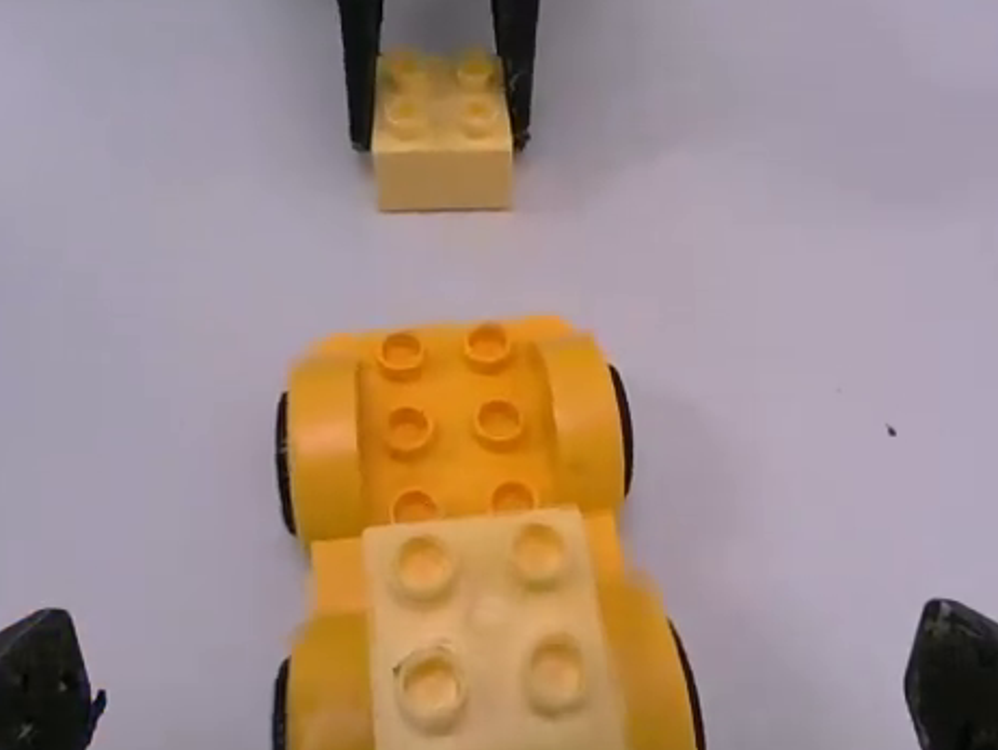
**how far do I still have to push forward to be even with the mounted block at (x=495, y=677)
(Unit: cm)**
0.8 cm

